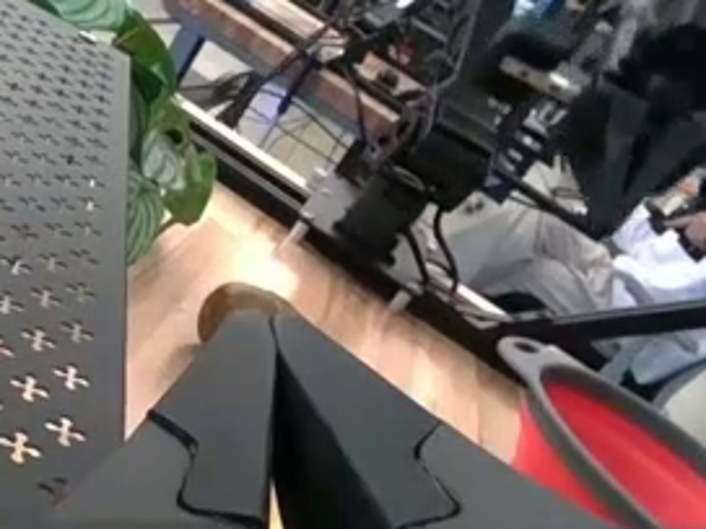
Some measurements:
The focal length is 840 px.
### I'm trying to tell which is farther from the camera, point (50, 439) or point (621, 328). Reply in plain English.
Point (621, 328) is farther.

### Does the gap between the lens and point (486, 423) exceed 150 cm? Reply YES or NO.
NO

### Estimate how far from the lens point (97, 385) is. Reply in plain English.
I'd say 15.4 cm.

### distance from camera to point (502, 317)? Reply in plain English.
Depth: 77.5 cm.

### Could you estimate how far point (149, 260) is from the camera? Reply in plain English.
Roughly 50.7 cm from the viewpoint.

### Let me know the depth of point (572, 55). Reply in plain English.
Its depth is about 54.2 cm.

